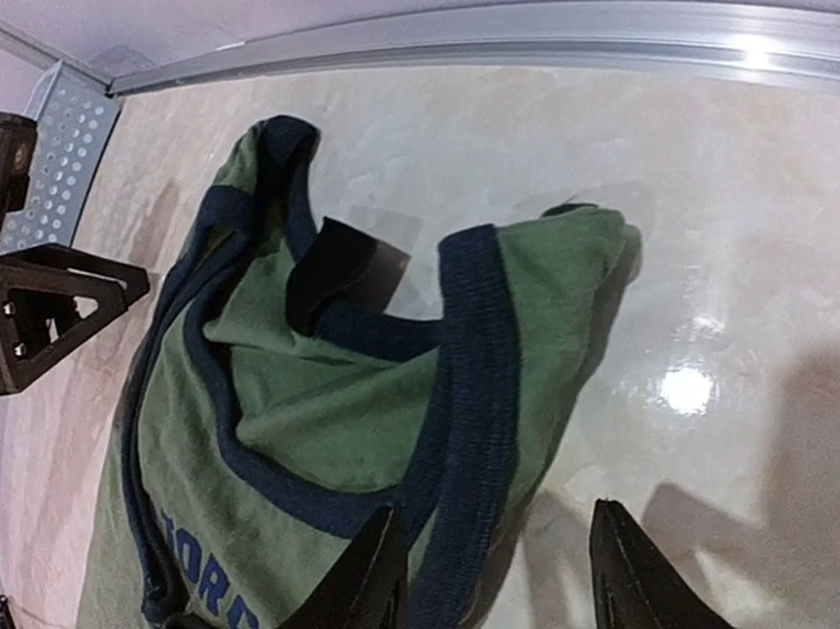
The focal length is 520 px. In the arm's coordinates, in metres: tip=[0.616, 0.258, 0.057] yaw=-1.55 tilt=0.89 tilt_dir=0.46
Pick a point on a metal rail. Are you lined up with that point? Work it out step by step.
Metal rail: at (536, 32)
Where the gripper would land, going straight down: (575, 502)
Error right in the image ≈ -0.005 m
Error up in the image ≈ 0.167 m
Image right, in the arm's axes = (cos(yaw), sin(yaw)) = (cos(-1.55), sin(-1.55)) = (0.021, -1.000)
Image up, in the arm's axes = (-sin(yaw), cos(yaw)) = (1.000, 0.021)
Move = error right · image right + error up · image up = -0.005 · (0.021, -1.000) + 0.167 · (1.000, 0.021) = (0.167, 0.009) m
New position = tip + move = (0.616, 0.258) + (0.167, 0.009) = (0.783, 0.267) m
Length of the move = √(0.167² + 0.009²) = 0.167 m
Lined up (within 0.02 m)? 0.167 ≥ 0.02, so no
